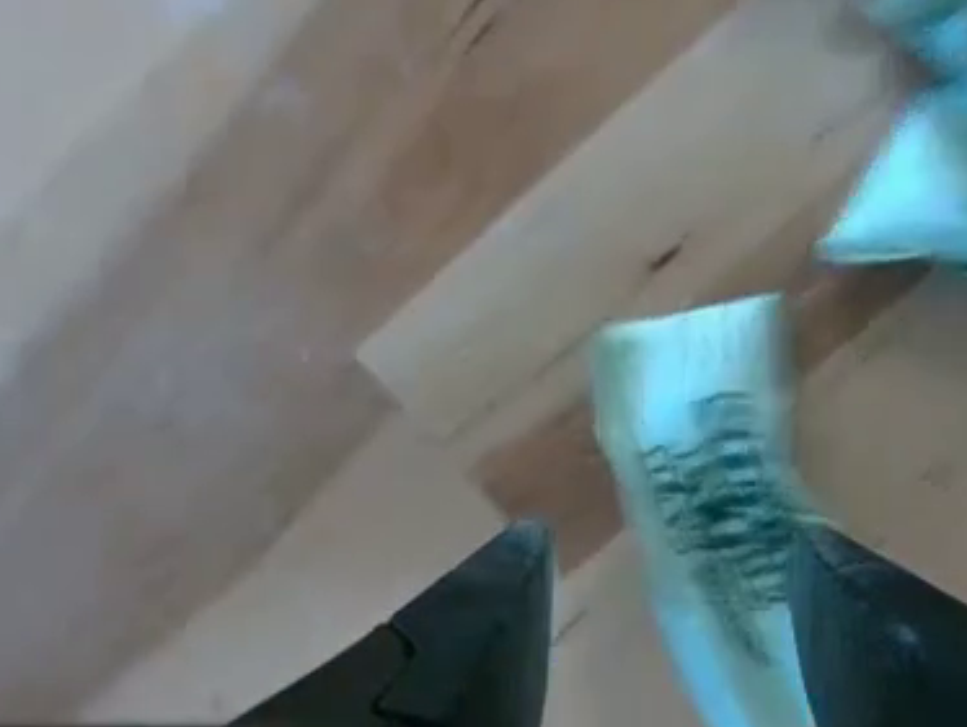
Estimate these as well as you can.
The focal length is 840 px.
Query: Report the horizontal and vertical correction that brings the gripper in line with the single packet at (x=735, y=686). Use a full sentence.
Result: To center the single packet at (x=735, y=686) on the tool axis, the gripper moves 0.008 metres right and 0.020 metres down.
